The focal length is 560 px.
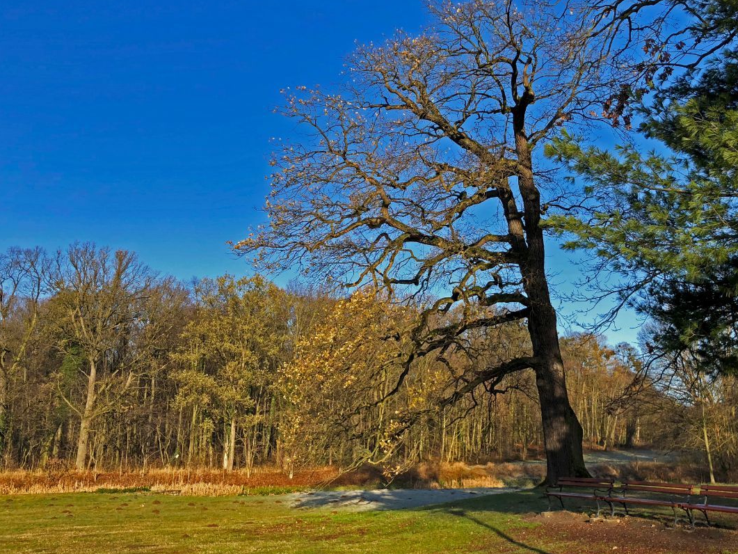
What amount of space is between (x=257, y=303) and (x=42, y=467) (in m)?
15.3

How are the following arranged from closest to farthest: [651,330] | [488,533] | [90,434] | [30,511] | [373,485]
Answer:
[651,330], [488,533], [30,511], [373,485], [90,434]

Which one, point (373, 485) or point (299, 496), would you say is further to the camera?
point (373, 485)

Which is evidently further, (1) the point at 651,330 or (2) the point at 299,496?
(2) the point at 299,496

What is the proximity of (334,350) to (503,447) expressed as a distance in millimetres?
39339

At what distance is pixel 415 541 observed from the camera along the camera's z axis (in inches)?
380

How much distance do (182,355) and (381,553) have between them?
89.3 feet

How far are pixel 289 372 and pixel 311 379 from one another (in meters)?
0.52

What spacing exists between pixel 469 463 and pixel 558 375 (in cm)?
2820

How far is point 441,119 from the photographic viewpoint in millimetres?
12908

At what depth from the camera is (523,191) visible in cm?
1261

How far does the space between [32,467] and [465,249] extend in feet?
118

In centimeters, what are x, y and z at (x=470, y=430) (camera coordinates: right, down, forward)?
(744, 1118, 4071)

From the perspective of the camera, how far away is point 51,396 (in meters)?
35.9

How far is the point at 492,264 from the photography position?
39.1ft

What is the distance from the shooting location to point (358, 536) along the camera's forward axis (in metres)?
11.2

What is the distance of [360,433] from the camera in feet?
35.6

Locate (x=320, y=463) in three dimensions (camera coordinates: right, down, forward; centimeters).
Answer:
(-95, 368, 1111)

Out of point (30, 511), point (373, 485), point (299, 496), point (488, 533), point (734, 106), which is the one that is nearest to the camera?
point (734, 106)

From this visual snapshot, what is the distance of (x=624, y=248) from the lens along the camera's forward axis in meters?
6.02

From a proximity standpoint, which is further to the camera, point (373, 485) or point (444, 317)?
point (373, 485)

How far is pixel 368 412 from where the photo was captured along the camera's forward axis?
1126 cm

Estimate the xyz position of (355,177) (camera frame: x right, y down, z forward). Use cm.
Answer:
(-27, -207, 1153)
